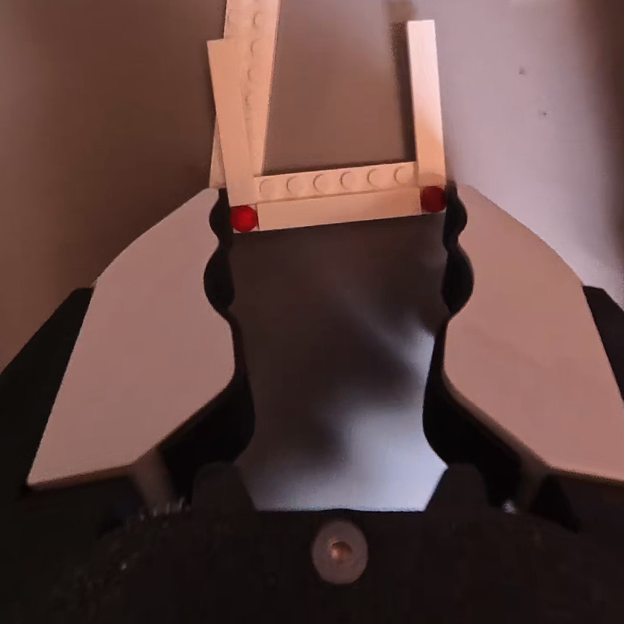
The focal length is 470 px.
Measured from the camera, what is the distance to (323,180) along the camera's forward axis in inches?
5.41

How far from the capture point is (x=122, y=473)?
6.8 centimetres

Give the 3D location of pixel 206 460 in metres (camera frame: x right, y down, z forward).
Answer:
(-0.015, 0.021, 0.077)

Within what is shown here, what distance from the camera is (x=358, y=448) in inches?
6.18

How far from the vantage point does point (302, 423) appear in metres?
0.158

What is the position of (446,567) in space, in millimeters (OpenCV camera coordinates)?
(14, 25, 54)

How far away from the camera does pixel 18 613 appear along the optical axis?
5.4 cm

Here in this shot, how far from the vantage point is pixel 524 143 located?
13.3 cm

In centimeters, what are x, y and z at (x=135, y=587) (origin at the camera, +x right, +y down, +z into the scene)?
(-1.7, 2.6, 5.4)

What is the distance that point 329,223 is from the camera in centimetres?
14.0

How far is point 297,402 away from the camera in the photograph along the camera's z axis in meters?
0.156

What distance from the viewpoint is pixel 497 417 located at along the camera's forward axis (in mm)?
70
